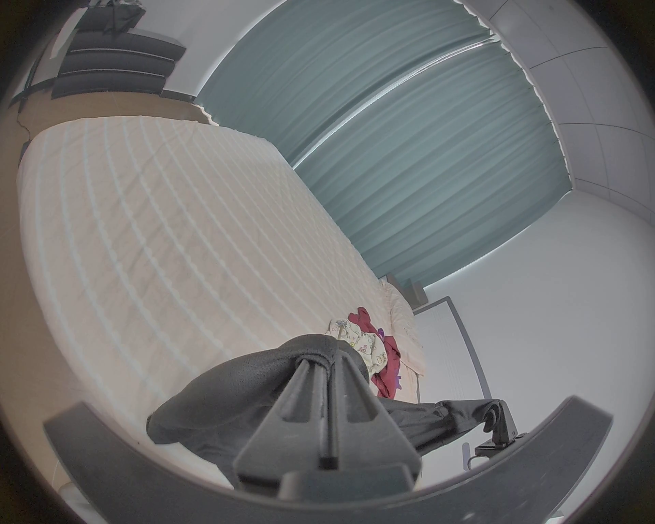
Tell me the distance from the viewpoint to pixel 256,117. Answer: I'd estimate 133.7 cm.
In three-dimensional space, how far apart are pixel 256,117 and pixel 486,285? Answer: It comes to 260.7 cm.
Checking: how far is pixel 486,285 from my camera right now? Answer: Close to 119.1 cm.
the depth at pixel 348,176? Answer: Pixel 348,176 sits about 145.8 cm away.
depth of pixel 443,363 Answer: Looks like 96.9 cm.
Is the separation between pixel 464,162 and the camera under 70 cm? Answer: nope
